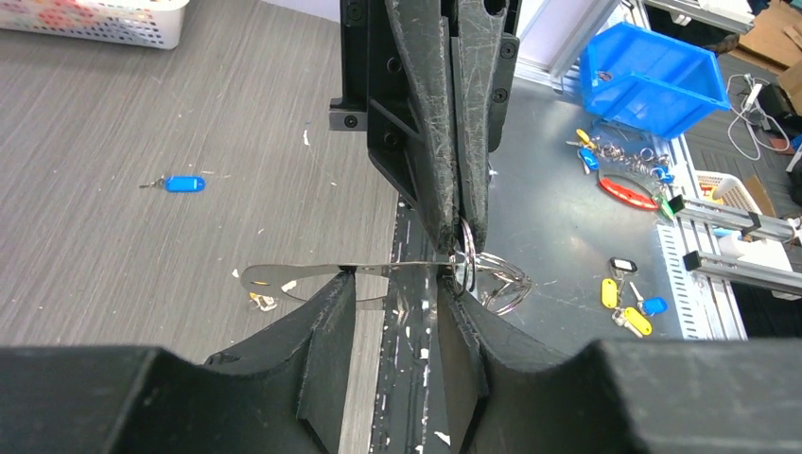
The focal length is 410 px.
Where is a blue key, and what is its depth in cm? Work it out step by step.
Location: (176, 183)
Edge pixels: (164, 184), (204, 184)
Size in pixels = 204 - 164 = 40 px
Real size ~ 5.0 cm
Depth = focal length * real size / size in pixels = 410 * 5.0 / 40 = 51.2 cm
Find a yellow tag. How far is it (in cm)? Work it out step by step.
Location: (636, 319)
Edge pixels: (626, 309), (650, 333)
Size in pixels = sqrt((650 - 626)**2 + (333 - 309)**2) = 34 px
Real size ~ 4.9 cm
Depth = focal length * real size / size in pixels = 410 * 4.9 / 34 = 59.1 cm
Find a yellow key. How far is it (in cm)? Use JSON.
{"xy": [608, 284], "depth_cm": 62.8}
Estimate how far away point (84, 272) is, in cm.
46.2
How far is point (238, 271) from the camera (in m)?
0.505
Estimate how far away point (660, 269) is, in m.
0.671
